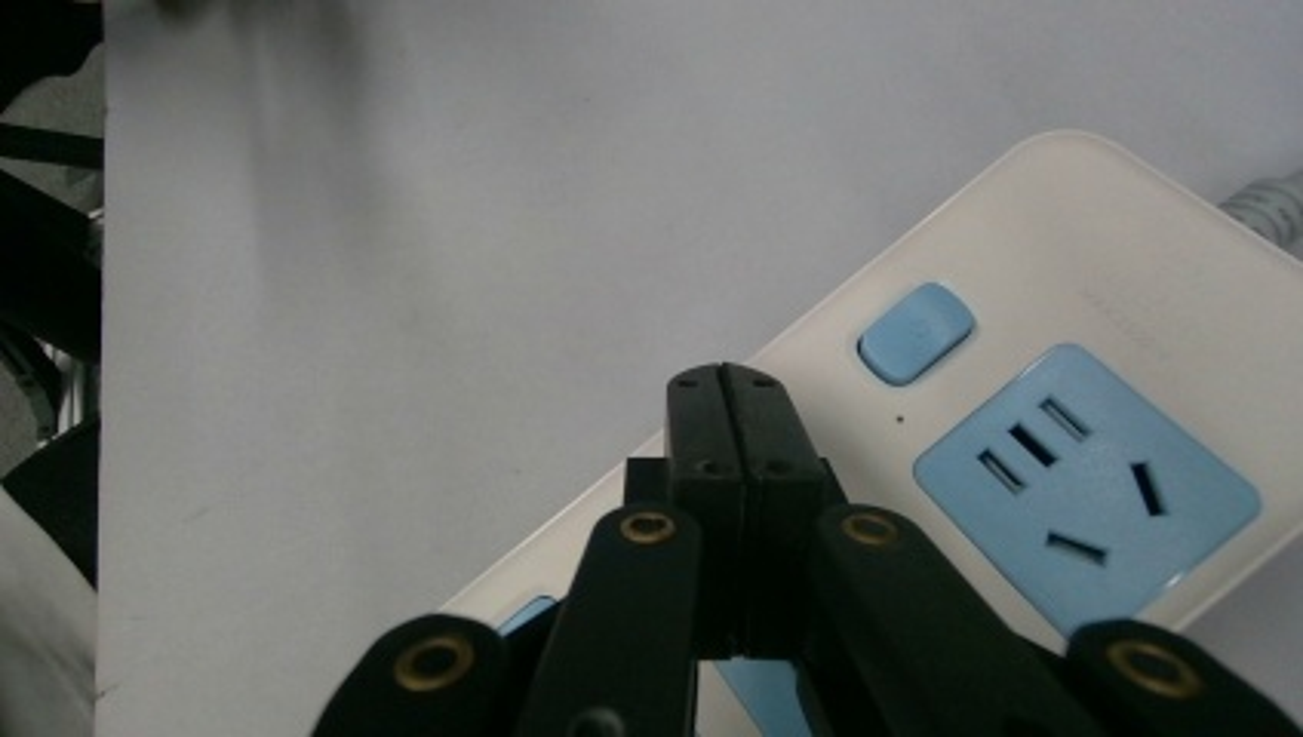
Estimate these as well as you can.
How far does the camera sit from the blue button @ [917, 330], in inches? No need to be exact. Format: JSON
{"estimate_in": 4}
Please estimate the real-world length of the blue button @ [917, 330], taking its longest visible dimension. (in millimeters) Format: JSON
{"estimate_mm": 19}
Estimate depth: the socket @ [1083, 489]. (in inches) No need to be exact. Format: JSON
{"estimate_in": 4}
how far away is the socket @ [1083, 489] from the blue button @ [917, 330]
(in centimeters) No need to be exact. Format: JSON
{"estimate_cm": 3}
